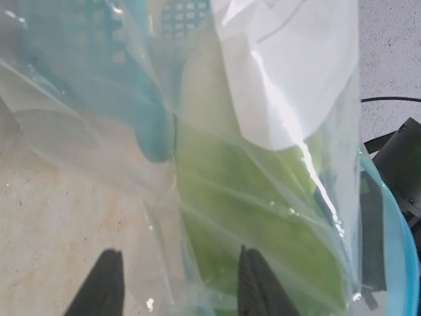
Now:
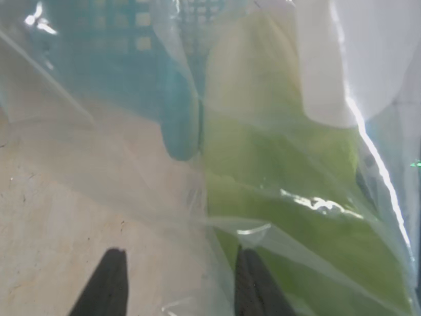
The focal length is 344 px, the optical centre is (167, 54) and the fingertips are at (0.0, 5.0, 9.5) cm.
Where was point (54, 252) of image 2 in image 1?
[51, 252]
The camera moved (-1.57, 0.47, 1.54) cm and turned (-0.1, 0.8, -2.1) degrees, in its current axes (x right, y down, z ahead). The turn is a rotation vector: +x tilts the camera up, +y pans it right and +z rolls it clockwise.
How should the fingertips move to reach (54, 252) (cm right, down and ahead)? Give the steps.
Match in image 1: (51, 252)
Lens distortion: small
With the camera's turn undone = (51, 252) rotated by (0.1, -0.8, 2.1) degrees = (39, 248)
Shift in x = 39 - 54 = -15 px
Pixels from centre = 39 - 167 = -128 px
Depth = (focal length * move right - pixels from centre * move ahead) / shift = (344 * (-1.57) - (-128) * 1.54) / (-15) = (-540.08 - (-197.12)) / (-15) = -342.96 / (-15) = 22.9 cm
Right of the camera ≈ -7.6 cm
Down from the camera ≈ 12.3 cm
Offset = (right, down, depth) - fingertips = (-7.6, 12.3, 22.9) - (0.0, 5.0, 9.5) = (-7.6, 7.3, 13.4) cm
Between the fingers? no
